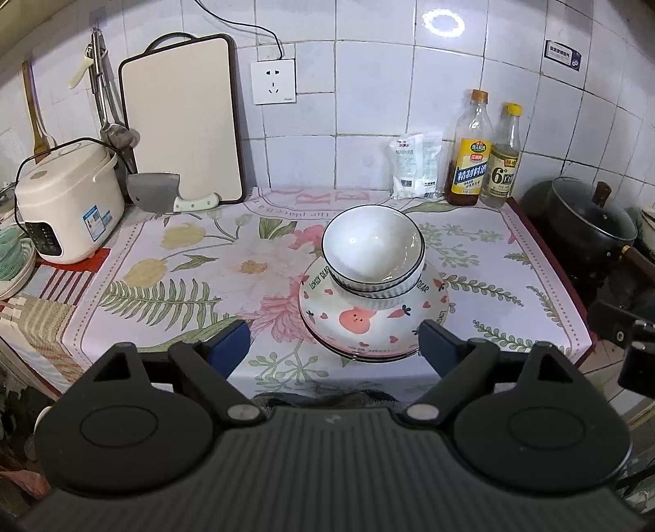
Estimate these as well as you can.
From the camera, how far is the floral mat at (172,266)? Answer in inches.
~20.3 inches

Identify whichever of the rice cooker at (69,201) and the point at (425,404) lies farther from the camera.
the rice cooker at (69,201)

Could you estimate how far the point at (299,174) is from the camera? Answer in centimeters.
~68.7 centimeters

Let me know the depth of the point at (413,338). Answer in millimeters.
~371 millimeters

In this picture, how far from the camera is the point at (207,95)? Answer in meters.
~0.525 meters

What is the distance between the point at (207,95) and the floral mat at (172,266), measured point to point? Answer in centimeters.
~34.6 centimeters

